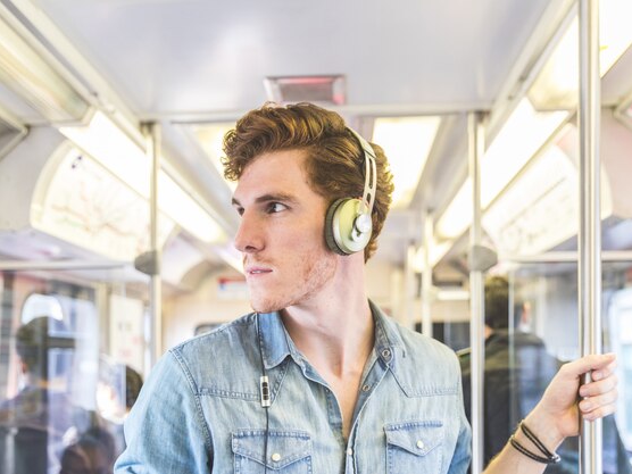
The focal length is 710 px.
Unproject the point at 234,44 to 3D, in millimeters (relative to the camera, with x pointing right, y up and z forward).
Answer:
(-278, 658, 2436)

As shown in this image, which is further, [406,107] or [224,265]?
[224,265]

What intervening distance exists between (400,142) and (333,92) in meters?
1.24

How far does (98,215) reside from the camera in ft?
16.9

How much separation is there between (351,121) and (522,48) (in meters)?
1.11

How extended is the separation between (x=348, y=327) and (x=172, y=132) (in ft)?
6.45

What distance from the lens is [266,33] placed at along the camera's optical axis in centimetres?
235

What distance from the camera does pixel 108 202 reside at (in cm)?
528

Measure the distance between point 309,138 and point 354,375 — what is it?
0.63 meters

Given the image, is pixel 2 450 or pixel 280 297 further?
pixel 2 450

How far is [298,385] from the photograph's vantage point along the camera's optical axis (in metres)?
1.74

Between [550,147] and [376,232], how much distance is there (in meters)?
1.80

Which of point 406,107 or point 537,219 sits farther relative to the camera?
point 537,219

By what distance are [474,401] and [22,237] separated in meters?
2.45

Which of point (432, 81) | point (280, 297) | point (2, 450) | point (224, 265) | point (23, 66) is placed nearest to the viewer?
point (280, 297)

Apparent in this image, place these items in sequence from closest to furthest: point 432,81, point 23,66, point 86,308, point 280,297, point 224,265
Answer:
point 280,297 → point 23,66 → point 432,81 → point 86,308 → point 224,265

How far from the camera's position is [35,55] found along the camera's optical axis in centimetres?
229

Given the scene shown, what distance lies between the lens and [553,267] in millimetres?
4605

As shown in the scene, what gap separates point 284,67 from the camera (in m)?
2.66

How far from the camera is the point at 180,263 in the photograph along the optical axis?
345 inches

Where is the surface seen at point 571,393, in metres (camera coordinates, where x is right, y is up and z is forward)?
(0.63, -0.39, 1.77)

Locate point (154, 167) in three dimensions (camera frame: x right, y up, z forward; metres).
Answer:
(-0.73, 0.31, 3.19)

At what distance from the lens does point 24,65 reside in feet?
7.32
